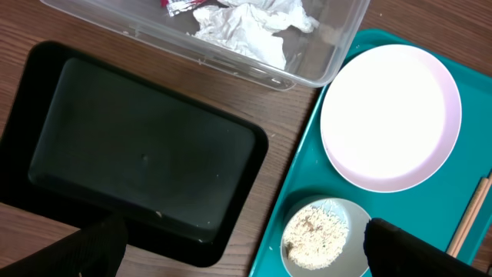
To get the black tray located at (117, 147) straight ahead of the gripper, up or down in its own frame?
down
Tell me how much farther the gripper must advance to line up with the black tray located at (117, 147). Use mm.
204 millimetres
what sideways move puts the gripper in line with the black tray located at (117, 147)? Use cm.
left 16.2 centimetres
